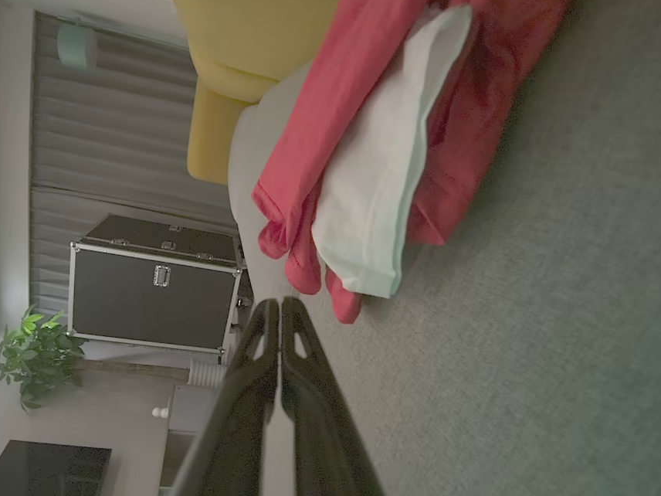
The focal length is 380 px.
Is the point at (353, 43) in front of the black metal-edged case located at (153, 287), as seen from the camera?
Yes.
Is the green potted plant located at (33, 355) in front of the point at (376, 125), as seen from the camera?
No.
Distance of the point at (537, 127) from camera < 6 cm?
No.
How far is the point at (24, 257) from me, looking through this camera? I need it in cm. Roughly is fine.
321
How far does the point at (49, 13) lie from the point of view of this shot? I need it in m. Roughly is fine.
2.84
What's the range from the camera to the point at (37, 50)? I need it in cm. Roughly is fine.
289
